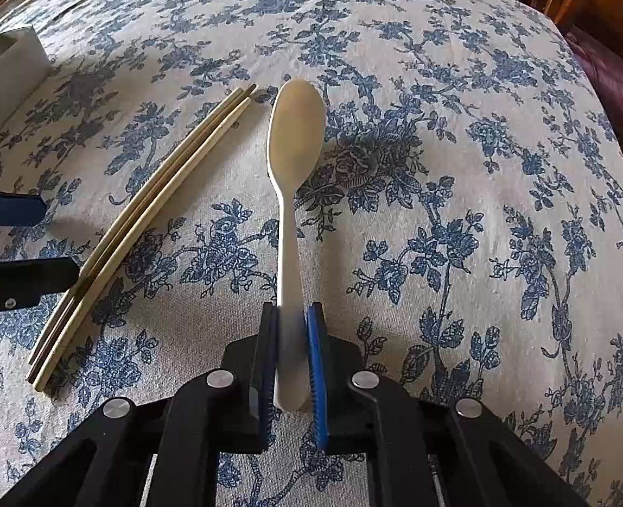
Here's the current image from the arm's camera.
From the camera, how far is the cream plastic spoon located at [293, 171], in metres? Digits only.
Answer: 0.151
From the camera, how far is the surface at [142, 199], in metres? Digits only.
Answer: 0.149
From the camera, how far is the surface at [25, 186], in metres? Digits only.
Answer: 0.155
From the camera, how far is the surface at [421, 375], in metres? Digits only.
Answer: 0.123
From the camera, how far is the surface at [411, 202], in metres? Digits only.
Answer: 0.159
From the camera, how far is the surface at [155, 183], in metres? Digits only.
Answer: 0.153
